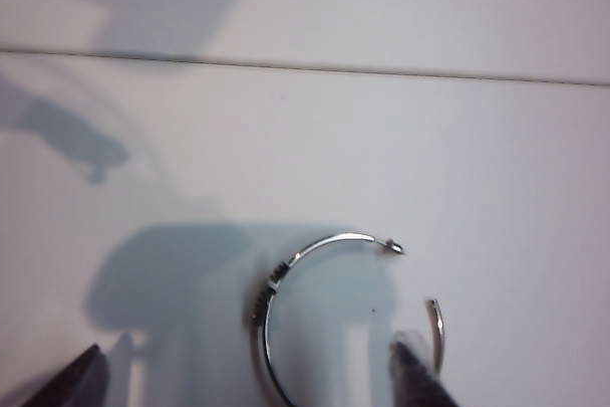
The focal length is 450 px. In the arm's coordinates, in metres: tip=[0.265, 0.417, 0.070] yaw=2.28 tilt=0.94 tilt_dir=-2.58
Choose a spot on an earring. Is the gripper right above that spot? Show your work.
Earring: at (314, 317)
Spot straight below the gripper: (239, 348)
Gap right in the picture ≈ 0.021 m
Gap up in the picture ≈ 0.009 m
Picture right, in the arm's axes = (cos(yaw), sin(yaw)) = (cos(2.28), sin(2.28)) = (-0.651, 0.759)
Picture up, in the arm's axes = (-sin(yaw), cos(yaw)) = (-0.759, -0.651)
Move = gap right · picture right + gap up · picture up = 0.021 · (-0.651, 0.759) + 0.009 · (-0.759, -0.651) = (-0.021, 0.010) m
New position = tip + move = (0.265, 0.417) + (-0.021, 0.010) = (0.244, 0.427) m
Length of the move = √((-0.021)² + 0.010²) = 0.023 m
Lined up (within 0.02 m)? 0.023 ≥ 0.02, so no
